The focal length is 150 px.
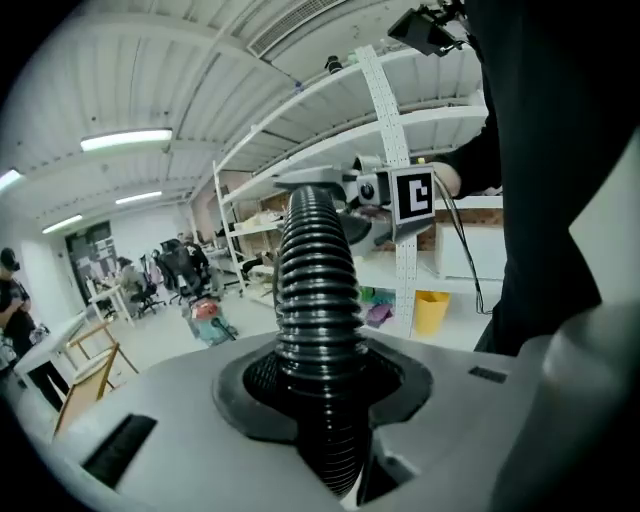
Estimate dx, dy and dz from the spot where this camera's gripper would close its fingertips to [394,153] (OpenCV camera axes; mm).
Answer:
(346, -545, 503)

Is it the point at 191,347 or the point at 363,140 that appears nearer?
the point at 363,140

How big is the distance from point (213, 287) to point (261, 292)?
139.2cm

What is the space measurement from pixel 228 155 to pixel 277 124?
738 millimetres

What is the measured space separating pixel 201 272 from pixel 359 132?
270.9 cm

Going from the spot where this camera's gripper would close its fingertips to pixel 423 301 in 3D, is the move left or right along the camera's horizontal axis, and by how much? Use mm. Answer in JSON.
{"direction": "right", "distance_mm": 607}

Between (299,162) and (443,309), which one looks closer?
(443,309)

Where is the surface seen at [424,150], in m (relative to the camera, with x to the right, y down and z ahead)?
(0.831, -0.844, 0.940)

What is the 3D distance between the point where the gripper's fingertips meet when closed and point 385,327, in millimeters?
1140

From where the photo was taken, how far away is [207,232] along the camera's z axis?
4124 millimetres

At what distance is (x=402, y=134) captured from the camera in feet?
1.843

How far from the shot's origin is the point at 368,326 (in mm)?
1072

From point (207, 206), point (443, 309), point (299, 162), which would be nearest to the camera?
point (443, 309)

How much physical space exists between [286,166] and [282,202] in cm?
107.4

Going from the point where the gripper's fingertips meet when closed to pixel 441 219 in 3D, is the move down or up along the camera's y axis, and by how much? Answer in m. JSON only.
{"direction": "up", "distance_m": 0.349}

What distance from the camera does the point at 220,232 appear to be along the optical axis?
8.250ft

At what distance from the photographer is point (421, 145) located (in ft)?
2.815

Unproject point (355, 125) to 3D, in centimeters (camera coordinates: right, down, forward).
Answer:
(32.8, -125.1, 118.2)

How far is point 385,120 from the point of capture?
0.569 meters

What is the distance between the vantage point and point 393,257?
116.0cm

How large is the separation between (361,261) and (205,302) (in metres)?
1.564

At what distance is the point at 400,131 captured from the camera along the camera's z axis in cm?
56.0

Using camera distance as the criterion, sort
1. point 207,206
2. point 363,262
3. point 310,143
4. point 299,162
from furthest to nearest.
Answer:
point 207,206 > point 310,143 > point 363,262 > point 299,162

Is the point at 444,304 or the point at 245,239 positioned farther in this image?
the point at 245,239

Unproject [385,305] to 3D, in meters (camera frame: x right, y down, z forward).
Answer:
(0.542, 0.432, 1.193)

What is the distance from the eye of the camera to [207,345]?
125.1 cm

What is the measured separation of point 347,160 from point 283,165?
0.513m
